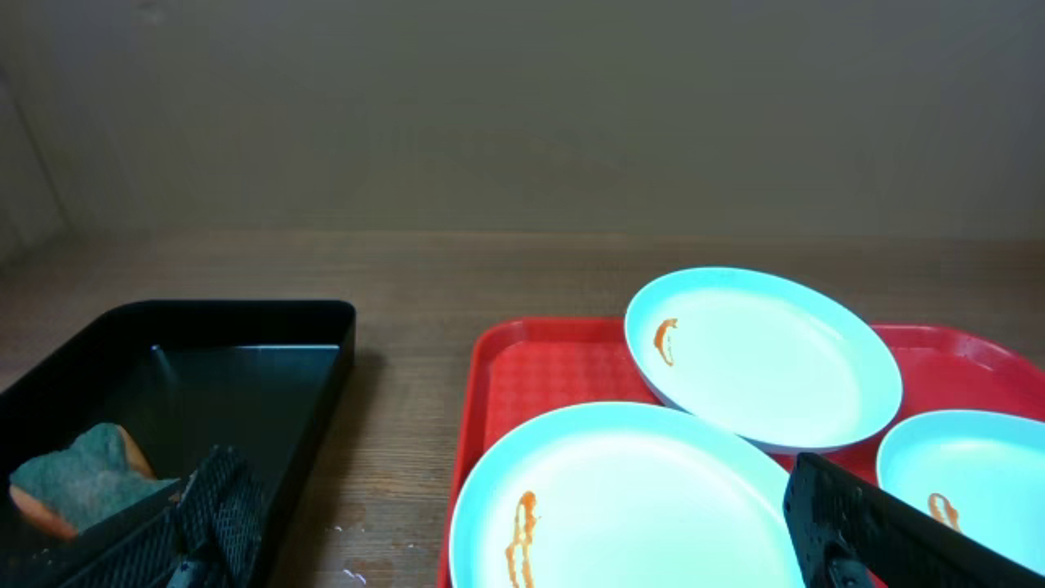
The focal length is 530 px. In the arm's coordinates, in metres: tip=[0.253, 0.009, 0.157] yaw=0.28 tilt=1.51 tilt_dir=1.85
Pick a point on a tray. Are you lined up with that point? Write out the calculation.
Tray: at (539, 368)
Where the gripper would land, going straight down: below the image
Gap right in the image ≈ 0.017 m
Gap up in the image ≈ 0.248 m
Image right, in the arm's axes = (cos(yaw), sin(yaw)) = (cos(0.28), sin(0.28)) = (0.961, 0.276)
Image up, in the arm's axes = (-sin(yaw), cos(yaw)) = (-0.276, 0.961)
Move = gap right × image right + gap up × image up = 0.017 × (0.961, 0.276) + 0.248 × (-0.276, 0.961) = (-0.052, 0.243) m
Target = tip + move = (0.253, 0.009) + (-0.052, 0.243) = (0.201, 0.252) m
Length of the move = √((-0.052)² + 0.243²) = 0.249 m
Lined up (within 0.02 m)? 0.249 ≥ 0.02, so no
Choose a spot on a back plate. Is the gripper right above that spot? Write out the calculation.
Back plate: at (763, 355)
Where the gripper would land, going straight down: below the image
Gap right in the image ≈ 0.183 m
Gap up in the image ≈ 0.252 m
Image right, in the arm's axes = (cos(yaw), sin(yaw)) = (cos(0.28), sin(0.28)) = (0.961, 0.276)
Image up, in the arm's axes = (-sin(yaw), cos(yaw)) = (-0.276, 0.961)
Move = gap right × image right + gap up × image up = 0.183 × (0.961, 0.276) + 0.252 × (-0.276, 0.961) = (0.106, 0.293) m
Target = tip + move = (0.253, 0.009) + (0.106, 0.293) = (0.359, 0.302) m
Length of the move = √(0.106² + 0.293²) = 0.312 m
Lined up (within 0.02 m)? 0.312 ≥ 0.02, so no
